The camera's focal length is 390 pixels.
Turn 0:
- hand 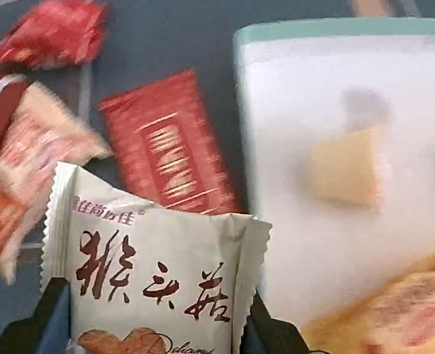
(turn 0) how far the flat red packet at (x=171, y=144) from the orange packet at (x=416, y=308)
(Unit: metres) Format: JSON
{"result_m": 0.147}

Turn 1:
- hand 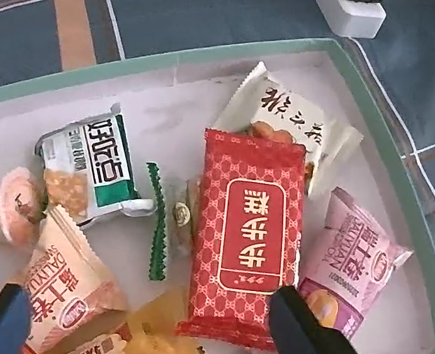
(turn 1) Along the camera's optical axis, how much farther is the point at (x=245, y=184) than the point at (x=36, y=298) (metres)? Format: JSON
{"result_m": 0.049}

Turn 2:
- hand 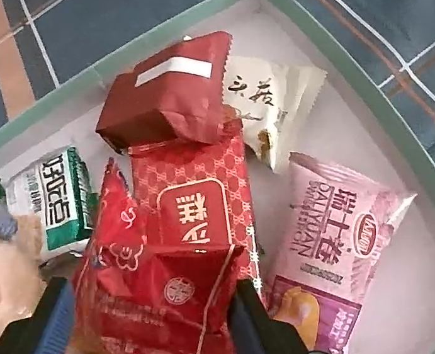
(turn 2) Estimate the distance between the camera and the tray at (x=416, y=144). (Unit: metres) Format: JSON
{"result_m": 0.175}

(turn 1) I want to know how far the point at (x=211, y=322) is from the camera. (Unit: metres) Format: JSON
{"result_m": 0.175}

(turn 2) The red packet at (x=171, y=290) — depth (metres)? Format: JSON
{"result_m": 0.128}

